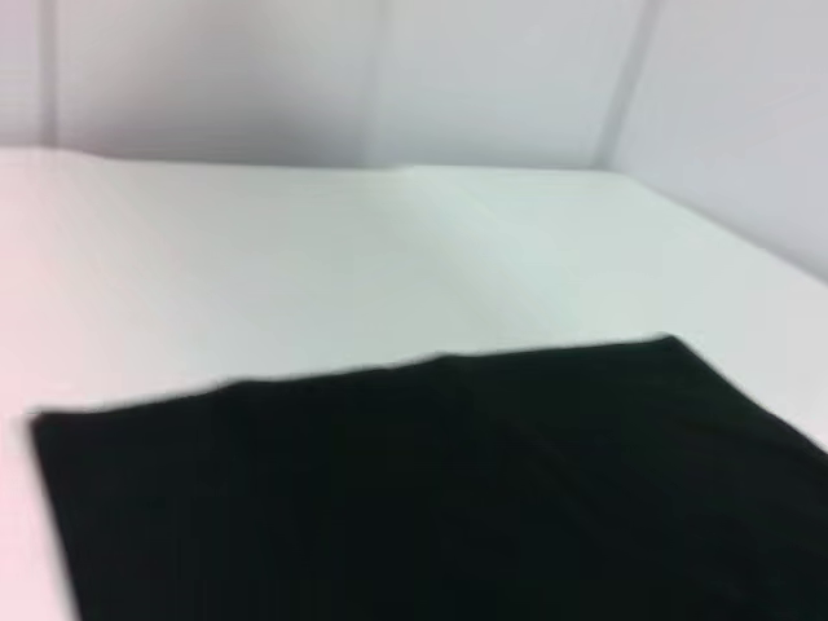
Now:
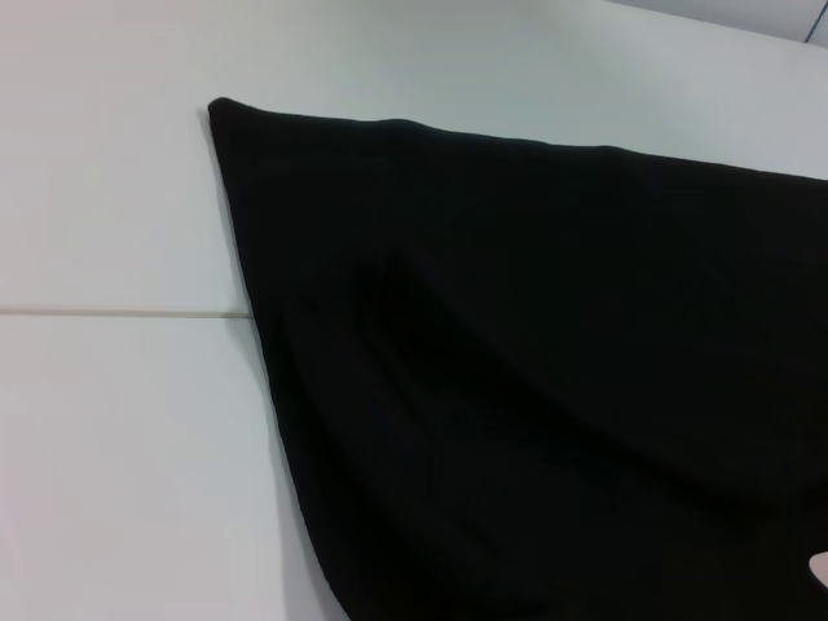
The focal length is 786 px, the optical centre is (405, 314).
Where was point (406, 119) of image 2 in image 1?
[243, 380]
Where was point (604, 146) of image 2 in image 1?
[439, 358]
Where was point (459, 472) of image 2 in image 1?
out of view
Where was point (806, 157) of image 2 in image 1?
[621, 318]
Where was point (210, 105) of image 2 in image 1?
[31, 419]
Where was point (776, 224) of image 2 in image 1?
[604, 412]
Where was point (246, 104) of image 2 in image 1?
[69, 399]
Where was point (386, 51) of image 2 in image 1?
[214, 285]
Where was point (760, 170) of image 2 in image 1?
[581, 346]
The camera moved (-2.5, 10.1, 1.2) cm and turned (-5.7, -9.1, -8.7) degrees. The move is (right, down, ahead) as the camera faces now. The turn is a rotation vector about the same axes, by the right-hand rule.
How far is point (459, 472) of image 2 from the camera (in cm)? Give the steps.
In image 1: out of view, so can't triangulate
Estimated depth ≈ 27.9 cm
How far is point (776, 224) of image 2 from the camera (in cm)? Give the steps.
In image 1: (604, 412)
Lens distortion: small
Corrected for the turn = (604, 412) rotated by (5.7, 9.1, 8.7) degrees = (728, 376)
Shift in y = 376 - 224 = 152 px
Pixels from centre = 376 - 314 = 62 px
Depth = (focal length × move down - pixels from centre × move ahead) / shift = (786 × 10.1 - 62 × 1.2) / 152 = (7938.6 - 74.4) / 152 = 7864.2 / 152 = 51.7 cm
